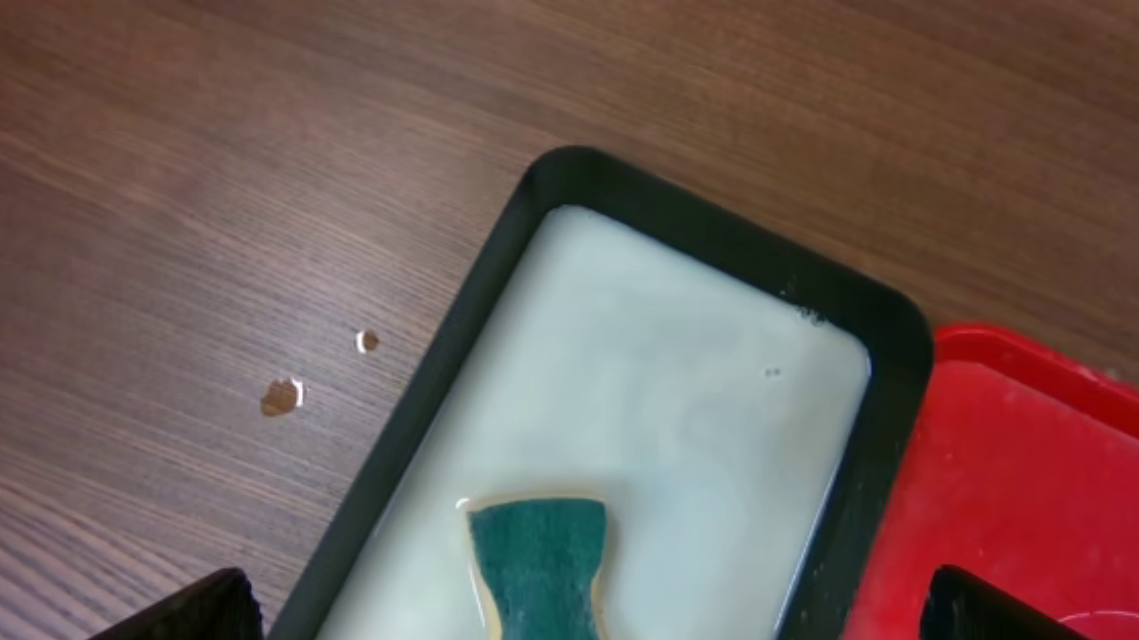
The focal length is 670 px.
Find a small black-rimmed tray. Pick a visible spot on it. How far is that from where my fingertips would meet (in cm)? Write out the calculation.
Where the fingertips would meet: pixel (585, 605), depth ≈ 9.5 cm
Small black-rimmed tray: pixel (675, 371), depth ≈ 30.3 cm
Forward = object depth - fingertip depth = 30.3 - 9.5 = 20.8 cm
Right of the fingertips ≈ 3.9 cm
Down from the fingertips ≈ -3.3 cm
Straight-line distance = √(forward² + right² + down²) = √(20.8² + 3.9² + (-3.3)²) = 21.4 cm
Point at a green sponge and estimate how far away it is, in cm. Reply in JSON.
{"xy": [538, 538], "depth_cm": 25.2}
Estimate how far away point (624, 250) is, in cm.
31.4
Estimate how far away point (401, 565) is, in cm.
27.4
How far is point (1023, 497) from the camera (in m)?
0.302
